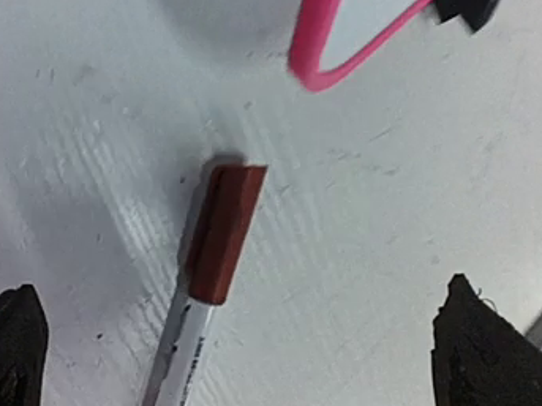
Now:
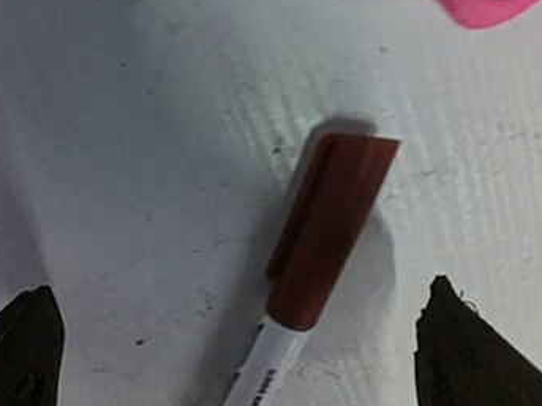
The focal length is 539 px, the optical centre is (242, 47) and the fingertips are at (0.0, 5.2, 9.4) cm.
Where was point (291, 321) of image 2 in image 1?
[210, 300]
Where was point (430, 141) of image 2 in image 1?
[284, 165]
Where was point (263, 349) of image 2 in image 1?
[192, 324]
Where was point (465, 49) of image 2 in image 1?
[304, 100]
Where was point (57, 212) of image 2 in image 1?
[31, 243]
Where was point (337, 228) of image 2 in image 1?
[232, 231]
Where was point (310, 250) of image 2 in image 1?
[214, 247]
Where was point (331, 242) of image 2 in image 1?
[229, 242]
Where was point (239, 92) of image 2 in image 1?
[154, 141]
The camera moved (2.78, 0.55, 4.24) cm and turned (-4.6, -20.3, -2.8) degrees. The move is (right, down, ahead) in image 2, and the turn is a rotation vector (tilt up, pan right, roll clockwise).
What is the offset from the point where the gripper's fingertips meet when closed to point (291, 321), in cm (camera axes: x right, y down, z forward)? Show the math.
In image 1: (210, 300)
Lens distortion: too large to triangulate
Depth by eye: about 9.9 cm
Right of the camera: about 1.0 cm
Down from the camera: about 5.6 cm
From the fingertips = (right, down, depth) - fingertips = (1.0, 5.6, 9.9) - (0.0, 5.2, 9.4) = (1.0, 0.4, 0.5) cm
Would the fingertips close on that exact spot? yes
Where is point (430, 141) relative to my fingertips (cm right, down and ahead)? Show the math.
In image 1: (284, 165)
Lens distortion: too large to triangulate
Depth by eye: about 11.1 cm
Right of the camera: about 4.1 cm
Down from the camera: about 2.0 cm
From the fingertips = (right, down, depth) - fingertips = (4.1, 2.0, 11.1) - (0.0, 5.2, 9.4) = (4.1, -3.2, 1.7) cm
Would the fingertips close on that exact spot? no
